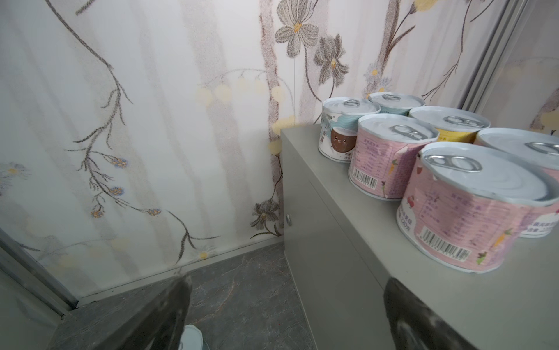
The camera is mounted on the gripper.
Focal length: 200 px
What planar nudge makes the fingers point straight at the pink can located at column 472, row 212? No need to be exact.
12 cm to the right and 1 cm up
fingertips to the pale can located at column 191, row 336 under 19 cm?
no
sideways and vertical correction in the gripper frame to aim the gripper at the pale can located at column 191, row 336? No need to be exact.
17 cm to the left and 32 cm down
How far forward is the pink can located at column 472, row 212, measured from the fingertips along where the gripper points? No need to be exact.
3 cm
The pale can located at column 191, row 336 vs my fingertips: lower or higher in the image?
lower
